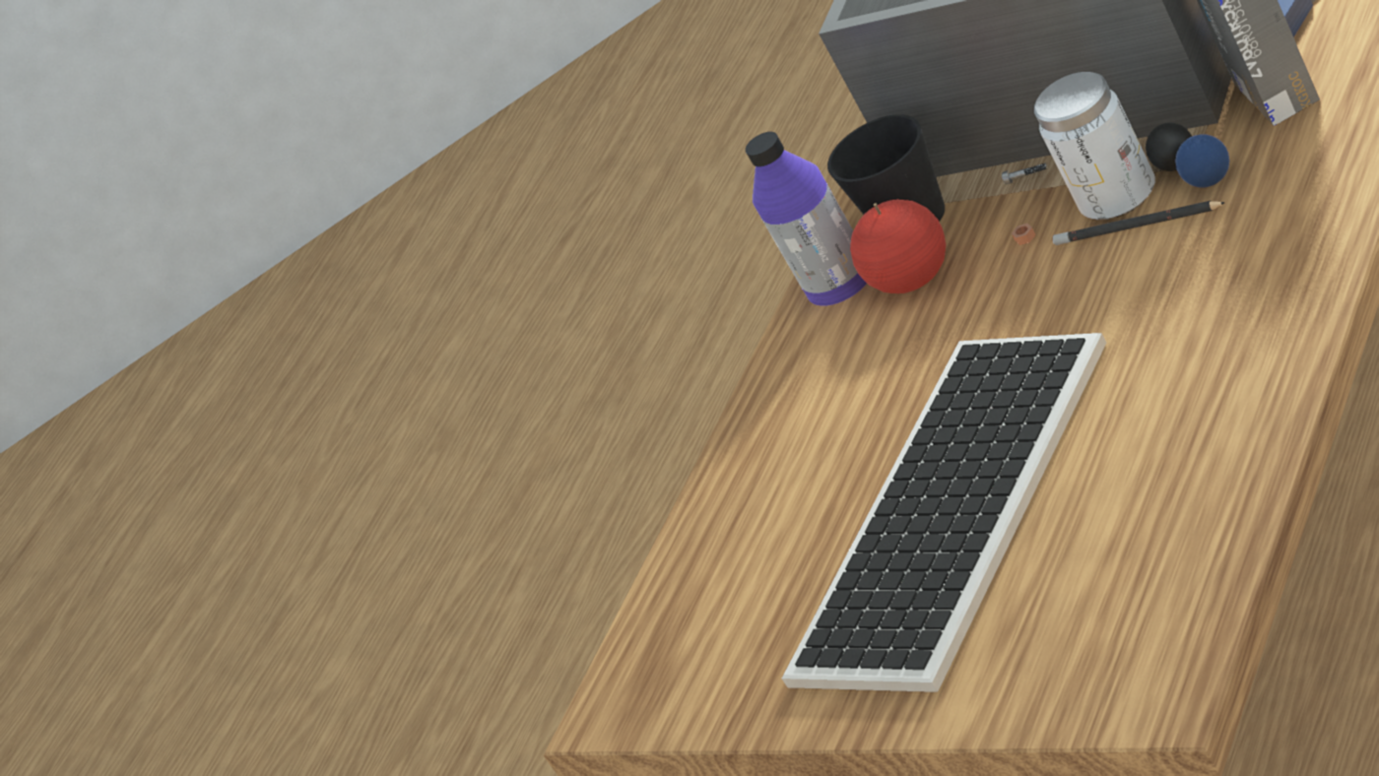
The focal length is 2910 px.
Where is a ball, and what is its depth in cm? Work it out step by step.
Location: (1202, 161)
Opposite edges: (1202, 134), (1202, 187)
Apparent span = 187 - 134 = 53 px
Physical span ≈ 4.2 cm
Distance from the camera = focal length · physical span / apparent span = 2910 · 4.2 / 53 = 230.6 cm
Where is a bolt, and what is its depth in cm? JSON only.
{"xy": [1022, 172], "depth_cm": 247.7}
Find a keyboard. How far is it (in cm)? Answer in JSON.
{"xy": [945, 516], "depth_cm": 216.3}
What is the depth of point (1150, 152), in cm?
237.2
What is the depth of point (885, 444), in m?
2.294
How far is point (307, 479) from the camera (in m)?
4.385
